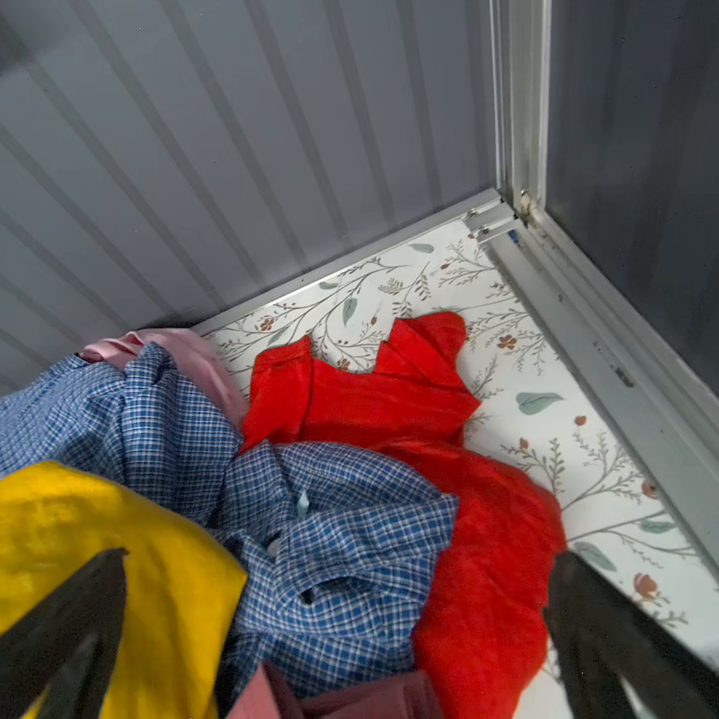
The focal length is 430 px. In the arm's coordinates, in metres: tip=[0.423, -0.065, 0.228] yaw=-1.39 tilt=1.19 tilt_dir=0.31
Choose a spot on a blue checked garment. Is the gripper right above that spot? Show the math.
Blue checked garment: at (147, 421)
Spot straight below the gripper: (437, 649)
Error right in the picture ≈ -0.179 m
Error up in the picture ≈ 0.129 m
Picture right, in the arm's axes = (cos(yaw), sin(yaw)) = (cos(-1.39), sin(-1.39)) = (0.180, -0.984)
Picture up, in the arm's axes = (-sin(yaw), cos(yaw)) = (0.984, 0.180)
Move = error right × picture right + error up × picture up = -0.179 × (0.180, -0.984) + 0.129 × (0.984, 0.180) = (0.095, 0.199) m
Goal = tip + move = (0.423, -0.065) + (0.095, 0.199) = (0.518, 0.134) m
Length of the move = √(0.095² + 0.199²) = 0.221 m
Lined up (within 0.02 m)? 0.221 ≥ 0.02, so no
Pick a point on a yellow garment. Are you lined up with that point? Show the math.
Yellow garment: at (29, 552)
Spot straight below the gripper: (437, 649)
Error right in the picture ≈ -0.182 m
Error up in the picture ≈ 0.036 m
Picture right, in the arm's axes = (cos(yaw), sin(yaw)) = (cos(-1.39), sin(-1.39)) = (0.180, -0.984)
Picture up, in the arm's axes = (-sin(yaw), cos(yaw)) = (0.984, 0.180)
Move = error right × picture right + error up × picture up = -0.182 × (0.180, -0.984) + 0.036 × (0.984, 0.180) = (0.003, 0.186) m
Goal = tip + move = (0.423, -0.065) + (0.003, 0.186) = (0.426, 0.121) m
Length of the move = √(0.003² + 0.186²) = 0.186 m
Lined up (within 0.02 m)? 0.186 ≥ 0.02, so no
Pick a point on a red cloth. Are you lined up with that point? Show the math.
Red cloth: at (409, 401)
Spot straight below the gripper: (437, 649)
Error right in the picture ≈ -0.003 m
Error up in the picture ≈ 0.157 m
Picture right, in the arm's axes = (cos(yaw), sin(yaw)) = (cos(-1.39), sin(-1.39)) = (0.180, -0.984)
Picture up, in the arm's axes = (-sin(yaw), cos(yaw)) = (0.984, 0.180)
Move = error right × picture right + error up × picture up = -0.003 × (0.180, -0.984) + 0.157 × (0.984, 0.180) = (0.154, 0.031) m
Goal = tip + move = (0.423, -0.065) + (0.154, 0.031) = (0.577, -0.034) m
Length of the move = √(0.154² + 0.031²) = 0.157 m
Lined up (within 0.02 m)? 0.157 ≥ 0.02, so no
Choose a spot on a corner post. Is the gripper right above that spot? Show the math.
Corner post: at (521, 93)
Spot straight below the gripper: (437, 649)
Error right in the picture ≈ 0.148 m
Error up in the picture ≈ 0.388 m
Picture right, in the arm's axes = (cos(yaw), sin(yaw)) = (cos(-1.39), sin(-1.39)) = (0.180, -0.984)
Picture up, in the arm's axes = (-sin(yaw), cos(yaw)) = (0.984, 0.180)
Move = error right × picture right + error up × picture up = 0.148 × (0.180, -0.984) + 0.388 × (0.984, 0.180) = (0.408, -0.076) m
Goal = tip + move = (0.423, -0.065) + (0.408, -0.076) = (0.831, -0.141) m
Length of the move = √(0.408² + (-0.076)²) = 0.415 m
Lined up (within 0.02 m)? 0.415 ≥ 0.02, so no
